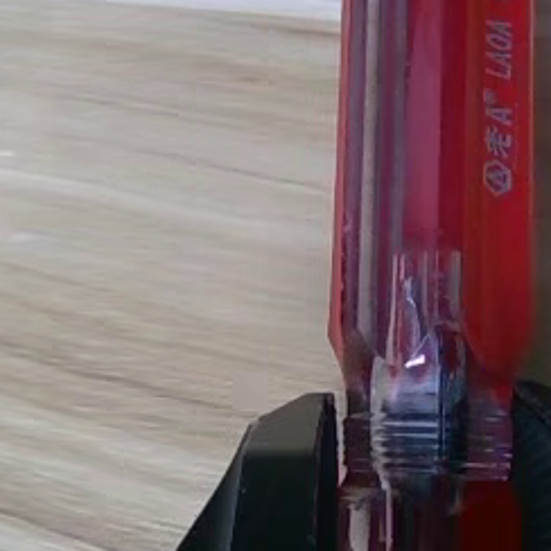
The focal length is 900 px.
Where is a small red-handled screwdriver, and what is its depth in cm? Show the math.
Location: (432, 202)
Opposite edges: (330, 338), (529, 338)
Size in pixels = 529 - 330 = 199 px
Real size ≈ 2.3 cm
Distance from the camera = focal length · real size / size in pixels = 900 · 2.3 / 199 = 10.4 cm
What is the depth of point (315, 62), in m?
0.129
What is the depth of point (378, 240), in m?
0.101
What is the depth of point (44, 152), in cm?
14.1
